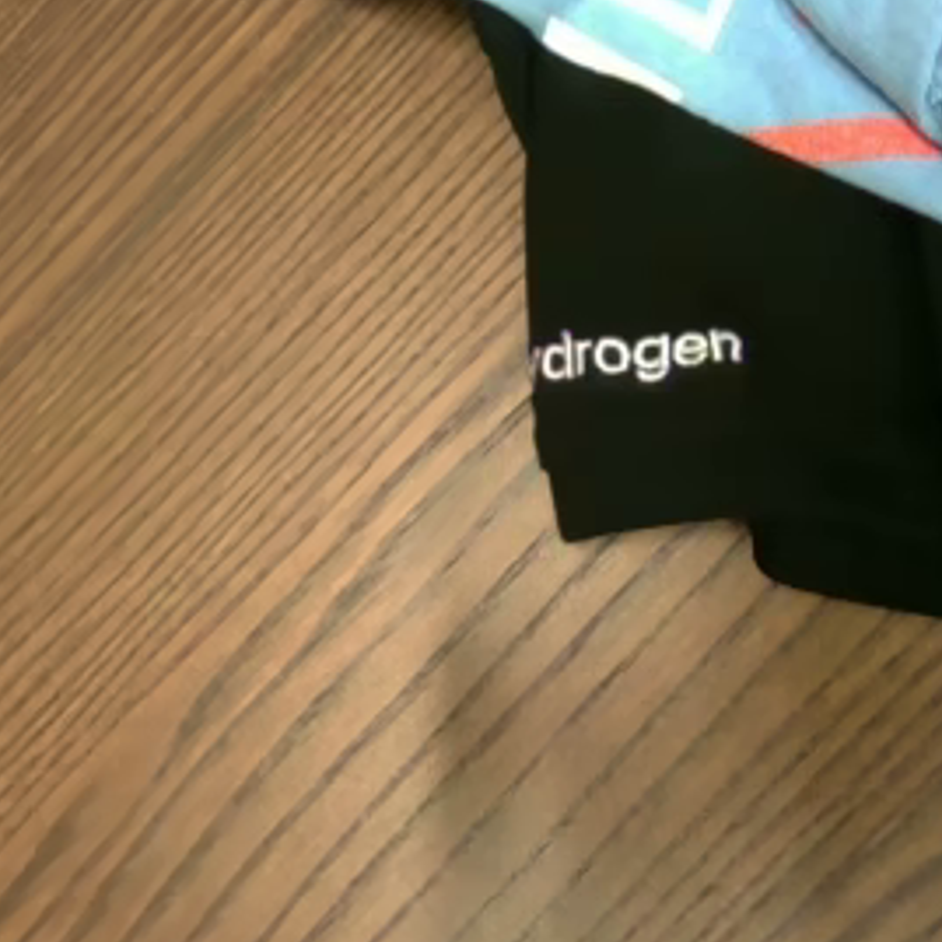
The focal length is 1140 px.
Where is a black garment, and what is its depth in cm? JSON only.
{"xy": [922, 411], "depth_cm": 21.2}
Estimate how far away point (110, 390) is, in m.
0.254
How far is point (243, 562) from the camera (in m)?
0.247
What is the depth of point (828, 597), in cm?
22.2
